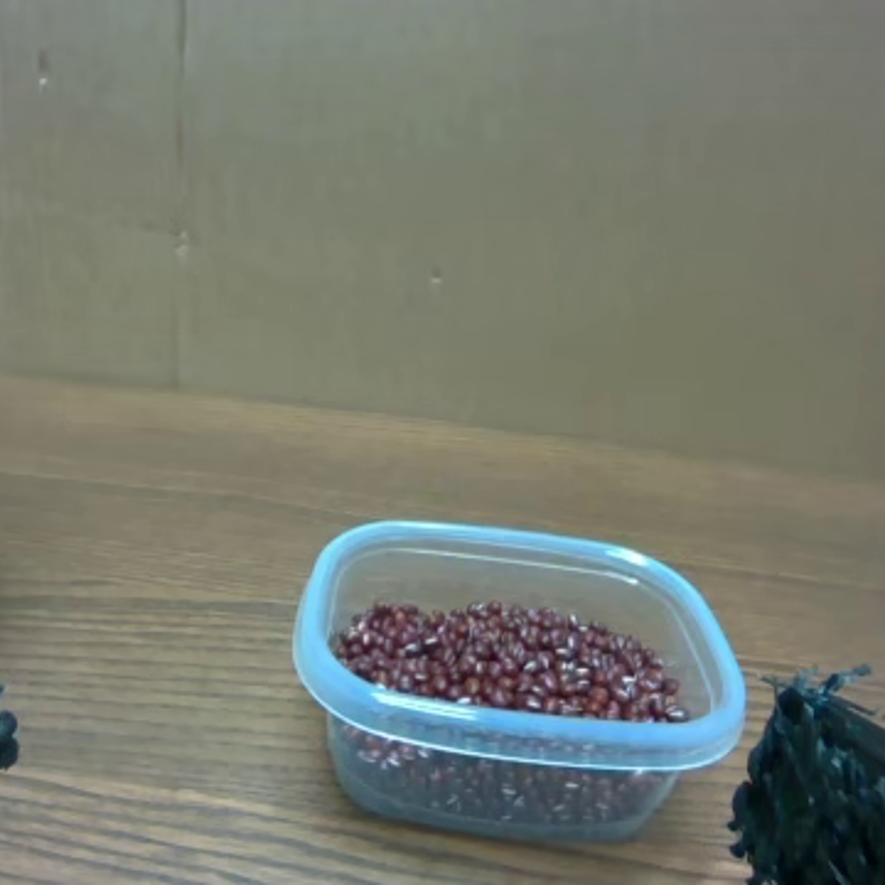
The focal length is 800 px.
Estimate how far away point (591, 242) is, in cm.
56.4
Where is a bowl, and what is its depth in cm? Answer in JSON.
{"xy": [497, 773], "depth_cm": 25.9}
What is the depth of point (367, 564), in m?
0.334
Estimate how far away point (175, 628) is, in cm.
37.8
